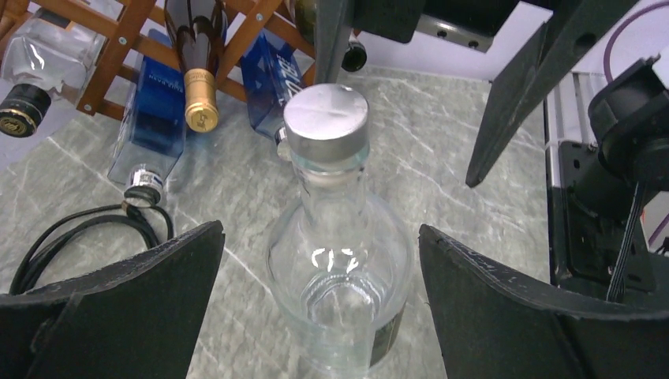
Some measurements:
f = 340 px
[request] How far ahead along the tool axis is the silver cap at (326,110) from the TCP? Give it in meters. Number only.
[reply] 0.024
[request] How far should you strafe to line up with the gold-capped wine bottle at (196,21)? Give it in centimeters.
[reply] left 15.6
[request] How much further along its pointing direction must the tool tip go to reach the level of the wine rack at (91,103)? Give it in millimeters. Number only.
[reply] 263
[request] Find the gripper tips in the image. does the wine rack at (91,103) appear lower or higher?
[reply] higher
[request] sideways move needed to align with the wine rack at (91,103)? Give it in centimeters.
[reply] left 29.5
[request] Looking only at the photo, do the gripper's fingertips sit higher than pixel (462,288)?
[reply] yes
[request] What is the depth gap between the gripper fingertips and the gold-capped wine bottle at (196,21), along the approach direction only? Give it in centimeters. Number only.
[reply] 31.6
